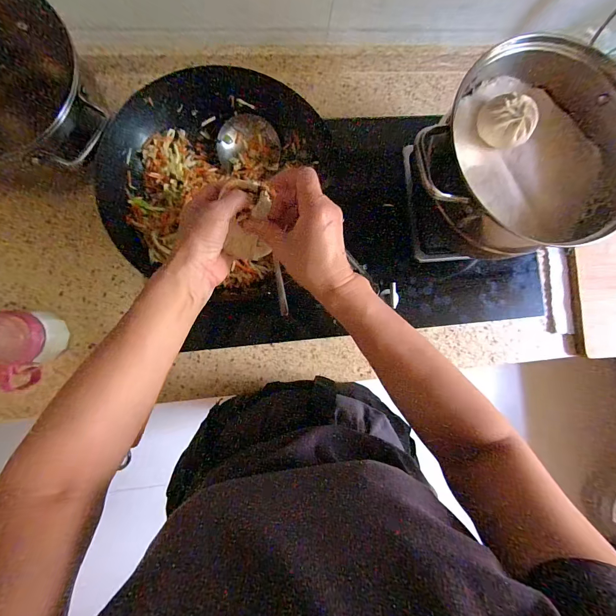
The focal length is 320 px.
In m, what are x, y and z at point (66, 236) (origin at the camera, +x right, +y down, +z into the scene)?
(-0.407, -0.120, 0.544)

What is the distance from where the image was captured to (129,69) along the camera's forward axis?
0.545m

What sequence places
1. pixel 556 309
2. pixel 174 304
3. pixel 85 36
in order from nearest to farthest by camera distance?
1. pixel 174 304
2. pixel 85 36
3. pixel 556 309

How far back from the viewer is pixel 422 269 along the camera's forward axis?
60.8 cm

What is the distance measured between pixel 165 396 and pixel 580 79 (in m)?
0.778

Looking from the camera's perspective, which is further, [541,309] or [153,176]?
[541,309]

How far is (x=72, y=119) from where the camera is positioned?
432 millimetres

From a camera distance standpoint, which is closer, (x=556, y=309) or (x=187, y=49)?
(x=187, y=49)

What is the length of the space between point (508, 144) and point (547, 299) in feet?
1.086

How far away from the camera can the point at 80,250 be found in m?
0.544

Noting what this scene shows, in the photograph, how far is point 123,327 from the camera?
0.296 meters

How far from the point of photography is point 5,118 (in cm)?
44.6

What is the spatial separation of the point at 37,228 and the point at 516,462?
733mm

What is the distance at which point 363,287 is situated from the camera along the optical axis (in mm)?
337

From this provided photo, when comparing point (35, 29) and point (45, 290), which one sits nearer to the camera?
point (35, 29)

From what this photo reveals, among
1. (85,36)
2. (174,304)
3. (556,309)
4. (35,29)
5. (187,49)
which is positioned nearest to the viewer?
(174,304)

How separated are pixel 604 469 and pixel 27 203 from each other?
198.2cm

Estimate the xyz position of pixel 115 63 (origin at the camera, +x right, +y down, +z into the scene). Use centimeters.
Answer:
(-31.7, -40.1, 53.1)

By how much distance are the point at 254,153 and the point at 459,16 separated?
0.428 metres

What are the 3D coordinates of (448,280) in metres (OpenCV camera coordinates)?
(0.261, -0.050, 0.603)

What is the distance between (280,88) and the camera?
0.470m

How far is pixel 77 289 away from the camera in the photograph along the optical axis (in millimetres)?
549

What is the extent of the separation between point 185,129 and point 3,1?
23.4cm
